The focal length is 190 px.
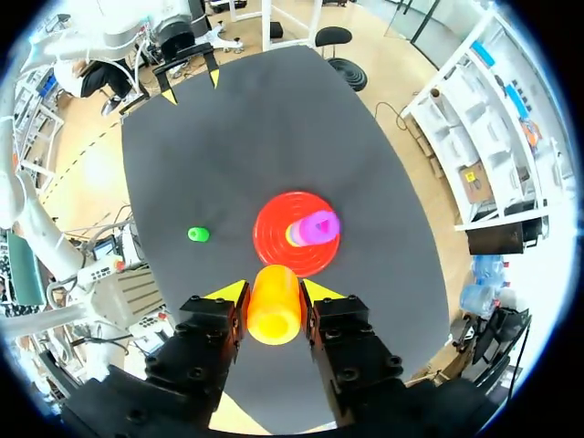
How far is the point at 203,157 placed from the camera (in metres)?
0.405

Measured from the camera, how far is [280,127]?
1.379 feet

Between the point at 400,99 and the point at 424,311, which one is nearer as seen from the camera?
the point at 424,311

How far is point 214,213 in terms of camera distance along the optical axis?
1.275 ft

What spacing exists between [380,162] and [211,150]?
405 mm

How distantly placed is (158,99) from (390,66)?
2.185 meters

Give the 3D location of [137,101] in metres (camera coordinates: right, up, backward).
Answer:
(-1.381, 1.075, -1.230)

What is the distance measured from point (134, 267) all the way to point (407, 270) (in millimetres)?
1131

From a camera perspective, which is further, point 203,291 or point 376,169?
point 376,169

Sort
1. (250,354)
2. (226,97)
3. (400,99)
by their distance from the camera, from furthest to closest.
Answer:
(400,99)
(226,97)
(250,354)

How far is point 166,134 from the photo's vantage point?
41.2 centimetres

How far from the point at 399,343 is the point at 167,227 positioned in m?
0.646

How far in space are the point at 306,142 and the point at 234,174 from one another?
17.6cm

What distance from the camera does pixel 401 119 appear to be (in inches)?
50.35

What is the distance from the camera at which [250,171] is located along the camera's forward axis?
403mm

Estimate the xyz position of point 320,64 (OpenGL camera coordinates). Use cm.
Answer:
(12.4, 46.6, -46.1)

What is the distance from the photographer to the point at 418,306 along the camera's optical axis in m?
0.364

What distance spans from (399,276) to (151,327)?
2.245 feet

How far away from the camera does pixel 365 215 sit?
0.396 meters

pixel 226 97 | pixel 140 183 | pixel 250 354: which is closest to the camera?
pixel 250 354

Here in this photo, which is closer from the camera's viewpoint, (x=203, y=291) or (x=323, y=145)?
(x=203, y=291)

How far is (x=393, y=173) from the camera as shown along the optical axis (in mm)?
412

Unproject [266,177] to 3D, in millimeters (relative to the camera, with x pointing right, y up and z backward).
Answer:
(-30, 76, -402)
